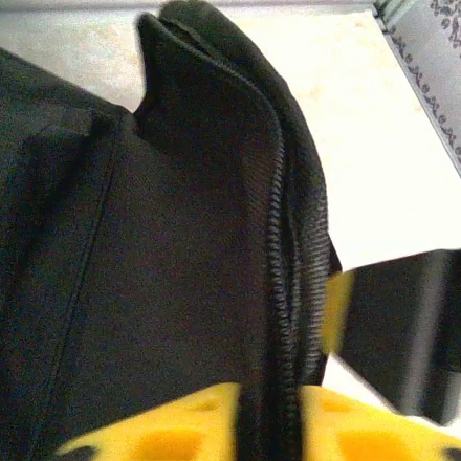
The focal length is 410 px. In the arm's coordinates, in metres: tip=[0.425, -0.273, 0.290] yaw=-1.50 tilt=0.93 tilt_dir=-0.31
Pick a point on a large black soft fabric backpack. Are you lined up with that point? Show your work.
Large black soft fabric backpack: pixel (134, 259)
Where the gripper would land if it went straight down: (270, 405)
Offset right in the picture ≈ -0.005 m
Offset up in the picture ≈ 0.110 m
Picture right, in the arm's axes = (cos(yaw), sin(yaw)) = (cos(-1.50), sin(-1.50)) = (0.071, -0.997)
Picture up, in the arm's axes = (-sin(yaw), cos(yaw)) = (0.997, 0.071)
Move = offset right × picture right + offset up × picture up = -0.005 × (0.071, -0.997) + 0.110 × (0.997, 0.071) = (0.109, 0.013) m
Target = tip + move = (0.425, -0.273) + (0.109, 0.013) = (0.534, -0.260) m
Distance to move = √(0.109² + 0.013²) = 0.110 m
Lined up (within 0.02 m)? 0.110 ≥ 0.02, so no
